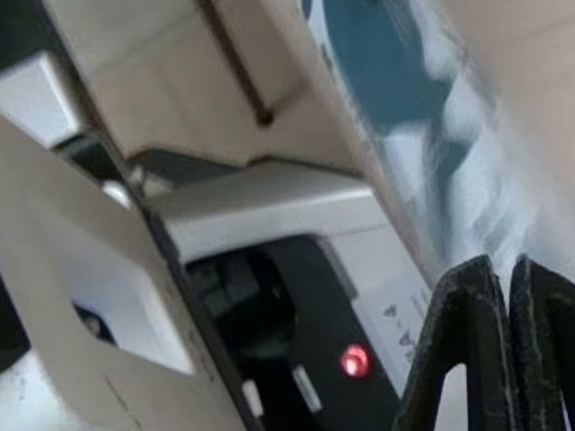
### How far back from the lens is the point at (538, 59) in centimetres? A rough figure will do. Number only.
34

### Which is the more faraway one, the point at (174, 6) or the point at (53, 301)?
point at (174, 6)

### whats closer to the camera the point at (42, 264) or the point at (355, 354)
point at (42, 264)

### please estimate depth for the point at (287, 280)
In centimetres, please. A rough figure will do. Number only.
91

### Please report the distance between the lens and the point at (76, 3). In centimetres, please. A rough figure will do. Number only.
137

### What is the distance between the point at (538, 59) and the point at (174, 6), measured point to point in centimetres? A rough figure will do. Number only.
104

